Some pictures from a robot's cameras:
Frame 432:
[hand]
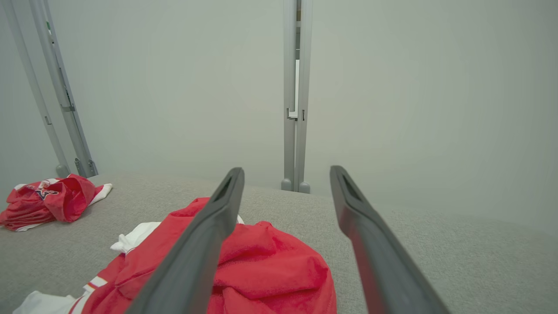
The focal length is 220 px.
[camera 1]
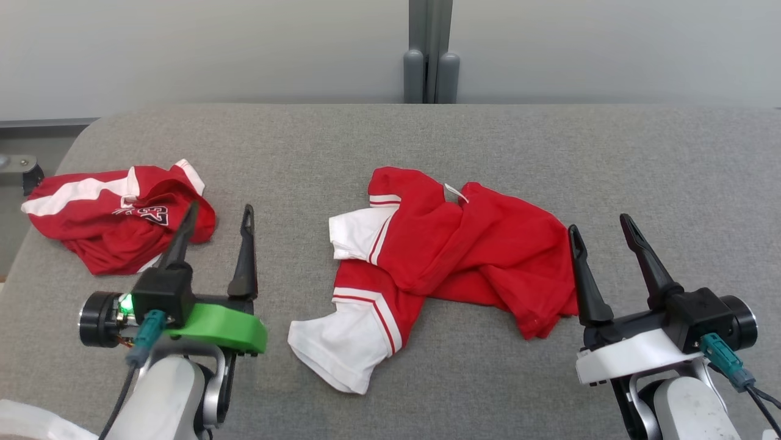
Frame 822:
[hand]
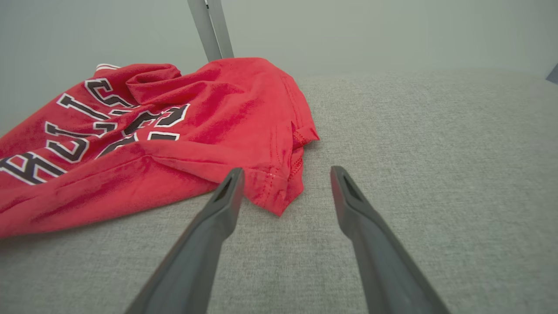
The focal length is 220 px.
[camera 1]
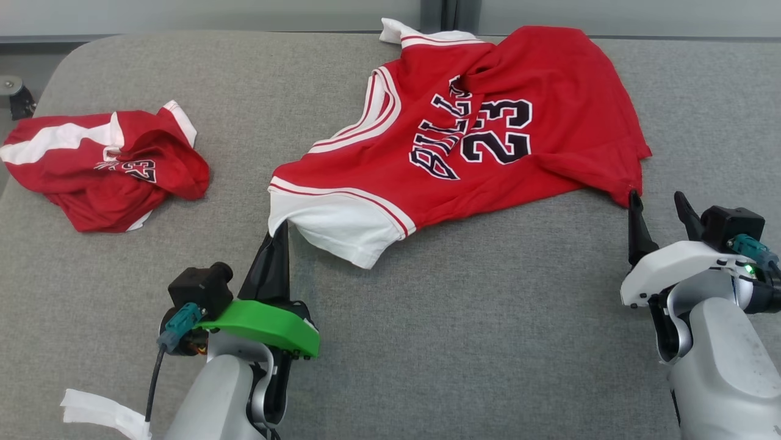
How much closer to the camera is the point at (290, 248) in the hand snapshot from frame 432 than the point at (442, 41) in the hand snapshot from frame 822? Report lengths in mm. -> 254 mm
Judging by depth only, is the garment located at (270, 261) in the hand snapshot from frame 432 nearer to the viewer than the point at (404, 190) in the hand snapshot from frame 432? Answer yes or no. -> yes
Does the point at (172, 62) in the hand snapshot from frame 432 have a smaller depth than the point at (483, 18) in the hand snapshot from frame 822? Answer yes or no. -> no
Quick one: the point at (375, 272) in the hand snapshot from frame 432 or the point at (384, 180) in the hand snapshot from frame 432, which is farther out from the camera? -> the point at (384, 180) in the hand snapshot from frame 432
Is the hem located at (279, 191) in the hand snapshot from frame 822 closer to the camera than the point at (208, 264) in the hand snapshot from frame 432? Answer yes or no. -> no
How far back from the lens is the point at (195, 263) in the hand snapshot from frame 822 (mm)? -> ~62 mm
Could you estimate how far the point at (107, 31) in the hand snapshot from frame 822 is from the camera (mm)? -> ~530 mm
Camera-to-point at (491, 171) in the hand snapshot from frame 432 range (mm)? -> ~619 mm
